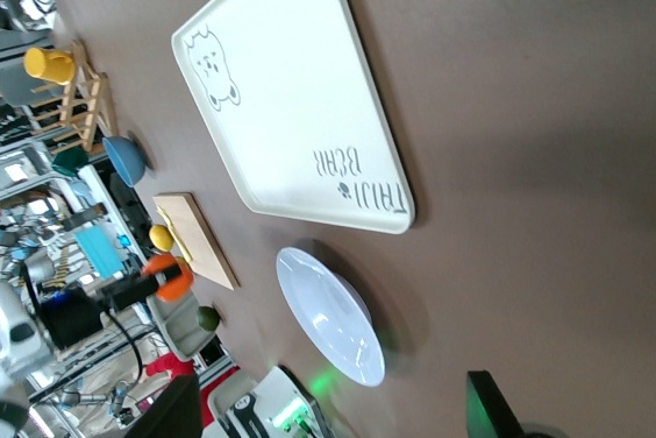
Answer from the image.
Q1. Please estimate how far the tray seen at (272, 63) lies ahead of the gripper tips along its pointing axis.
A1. 32.4 cm

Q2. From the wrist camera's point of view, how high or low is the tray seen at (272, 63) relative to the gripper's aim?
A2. up by 17.9 cm

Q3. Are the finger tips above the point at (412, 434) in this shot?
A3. yes

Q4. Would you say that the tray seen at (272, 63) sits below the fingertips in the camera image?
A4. no

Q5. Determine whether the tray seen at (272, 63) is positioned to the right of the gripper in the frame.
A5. no

